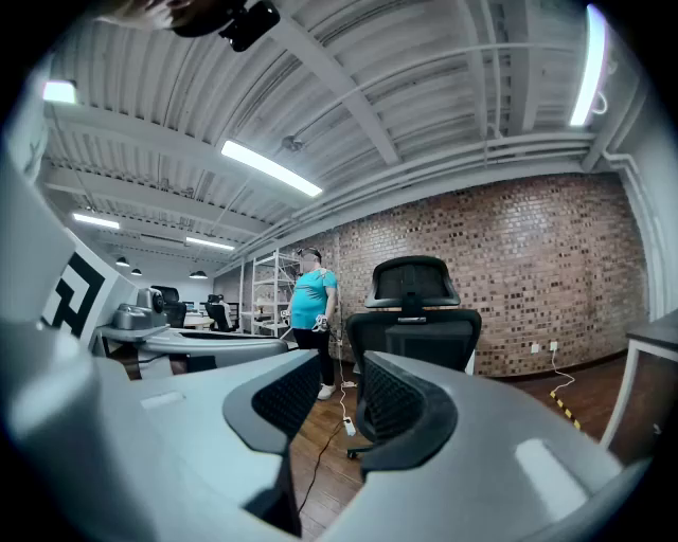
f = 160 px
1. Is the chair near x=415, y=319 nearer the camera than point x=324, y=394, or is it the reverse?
The chair near x=415, y=319
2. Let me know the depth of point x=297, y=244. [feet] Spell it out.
Eleven feet
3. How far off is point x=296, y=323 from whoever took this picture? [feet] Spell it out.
Five feet
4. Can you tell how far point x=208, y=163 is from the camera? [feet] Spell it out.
Five feet
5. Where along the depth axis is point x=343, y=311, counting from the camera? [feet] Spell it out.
Eight feet
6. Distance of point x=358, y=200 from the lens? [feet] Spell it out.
Eight feet
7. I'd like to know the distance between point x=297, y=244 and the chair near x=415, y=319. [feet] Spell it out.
Eleven feet
